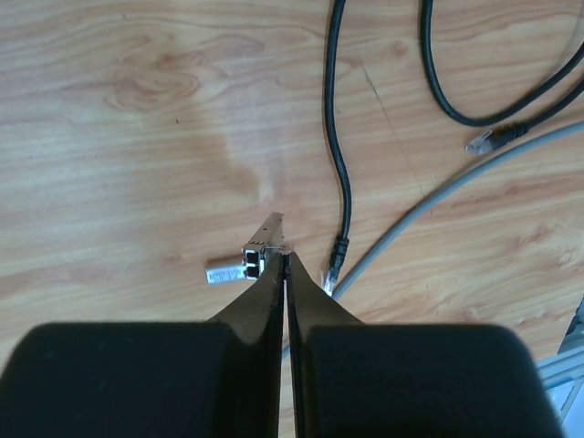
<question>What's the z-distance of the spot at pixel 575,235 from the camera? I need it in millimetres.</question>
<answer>341 millimetres.</answer>
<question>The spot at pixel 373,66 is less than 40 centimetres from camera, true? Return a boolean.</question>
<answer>True</answer>
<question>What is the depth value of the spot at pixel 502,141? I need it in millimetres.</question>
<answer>243 millimetres.</answer>
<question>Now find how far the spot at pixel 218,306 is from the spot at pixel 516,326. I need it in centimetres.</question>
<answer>33.5 centimetres.</answer>
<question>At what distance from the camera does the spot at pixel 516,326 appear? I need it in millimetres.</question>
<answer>385 millimetres.</answer>
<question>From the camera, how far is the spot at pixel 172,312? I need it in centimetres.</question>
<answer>23.9 centimetres.</answer>
